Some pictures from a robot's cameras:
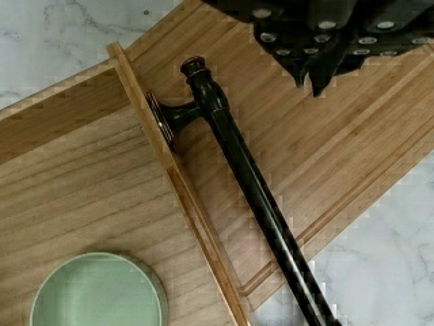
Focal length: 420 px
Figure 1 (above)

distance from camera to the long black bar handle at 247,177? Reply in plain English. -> The long black bar handle at 247,177 has a depth from the camera of 0.357 m.
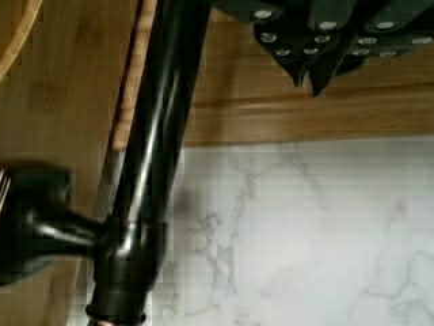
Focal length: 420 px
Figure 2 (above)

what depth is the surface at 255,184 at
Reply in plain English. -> The image puts the surface at 255,184 at a depth of 0.249 m.
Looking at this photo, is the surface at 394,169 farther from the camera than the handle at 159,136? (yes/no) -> yes
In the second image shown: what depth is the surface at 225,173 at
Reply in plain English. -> The surface at 225,173 is at a depth of 0.253 m.
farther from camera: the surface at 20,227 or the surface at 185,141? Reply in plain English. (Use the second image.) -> As for the surface at 20,227 and the surface at 185,141, the farther away is the surface at 185,141.
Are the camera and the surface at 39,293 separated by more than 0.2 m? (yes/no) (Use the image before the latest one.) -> yes
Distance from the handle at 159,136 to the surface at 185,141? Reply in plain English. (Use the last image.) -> The Euclidean distance from the surface at 185,141 to the handle at 159,136 measures 0.079 m.
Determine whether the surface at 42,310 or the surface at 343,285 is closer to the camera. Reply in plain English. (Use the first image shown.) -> Between the surface at 42,310 and the surface at 343,285, the one more in the foreground is the surface at 42,310.
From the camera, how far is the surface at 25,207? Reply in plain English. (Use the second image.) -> The surface at 25,207 sits 0.165 m from the camera.
